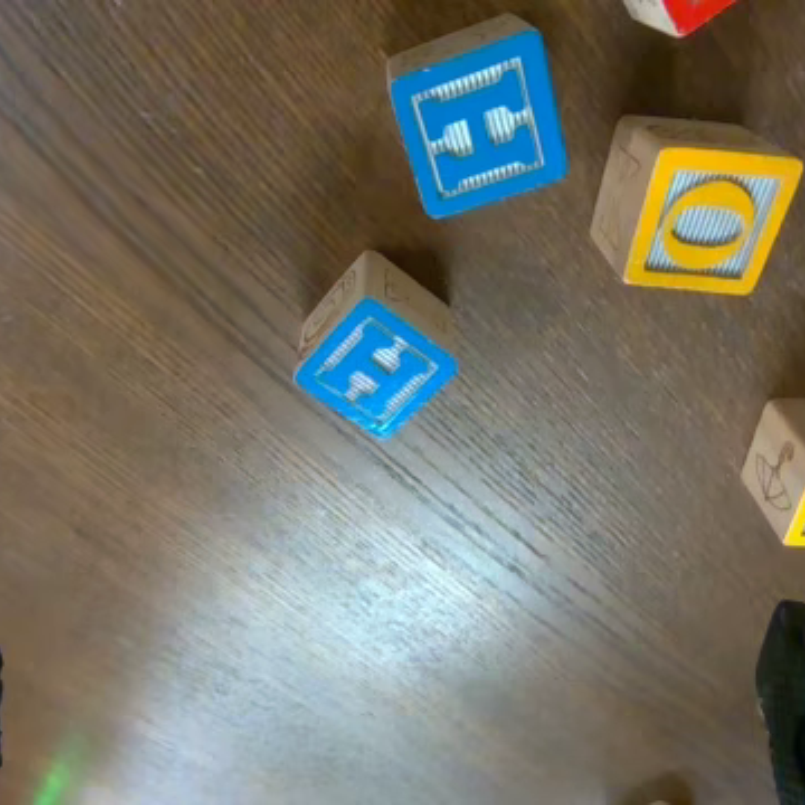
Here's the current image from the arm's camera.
<question>Estimate how far from the lens the blue block at (379, 367) is. In centimeters, please. A rough figure will do. Format: JSON</question>
<answer>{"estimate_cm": 18}</answer>
<question>Set the gripper width for the blue block at (379, 367): how wide is it (centimeters)? A rough figure will do. Format: JSON</question>
<answer>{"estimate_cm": 3}</answer>
